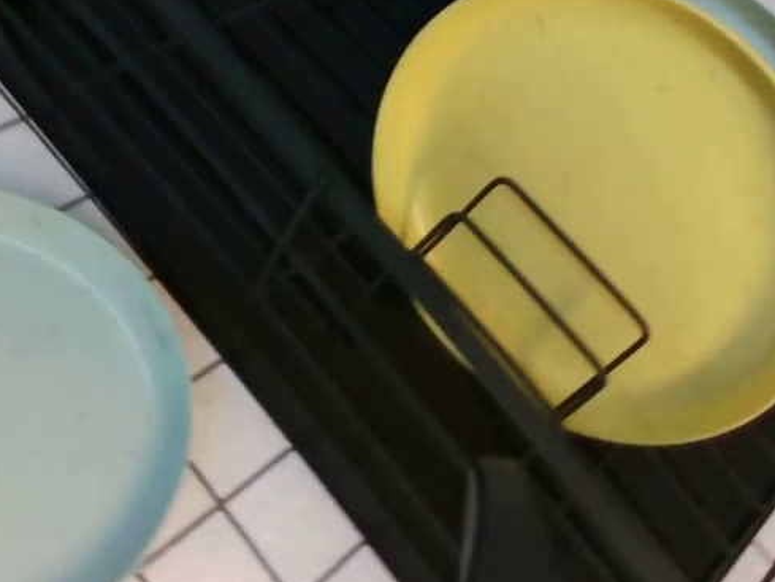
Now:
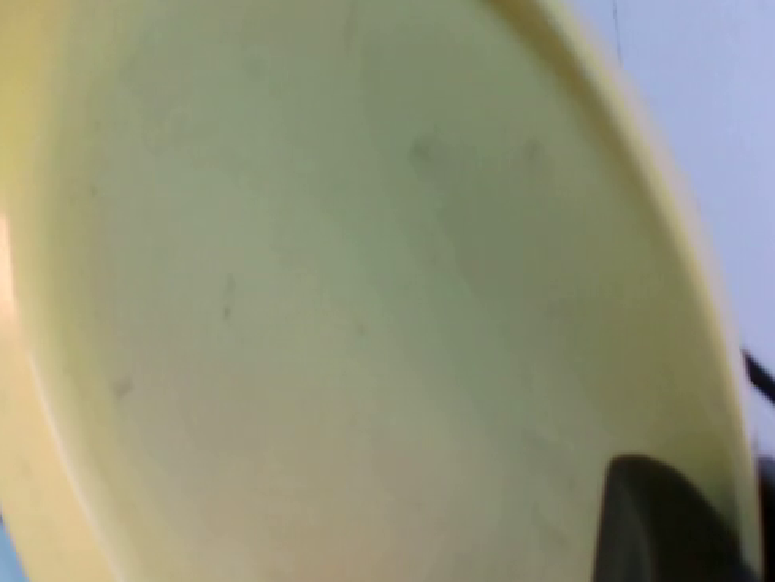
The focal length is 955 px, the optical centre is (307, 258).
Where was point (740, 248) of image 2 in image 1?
out of view
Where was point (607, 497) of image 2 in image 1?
on the gripper
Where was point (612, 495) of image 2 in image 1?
on the gripper
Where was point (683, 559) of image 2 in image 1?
on the gripper
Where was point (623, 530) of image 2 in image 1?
on the gripper
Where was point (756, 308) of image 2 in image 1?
out of view
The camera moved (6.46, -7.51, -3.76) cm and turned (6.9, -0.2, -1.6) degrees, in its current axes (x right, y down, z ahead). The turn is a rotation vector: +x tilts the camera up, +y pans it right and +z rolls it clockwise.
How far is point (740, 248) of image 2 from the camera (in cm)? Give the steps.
Same point in image 1: out of view, so can't triangulate
Depth by eye ≈ 62.2 cm
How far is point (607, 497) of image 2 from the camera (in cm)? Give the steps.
Same point in image 1: it moves with the camera, so can't triangulate
Depth by eye ≈ 11.2 cm
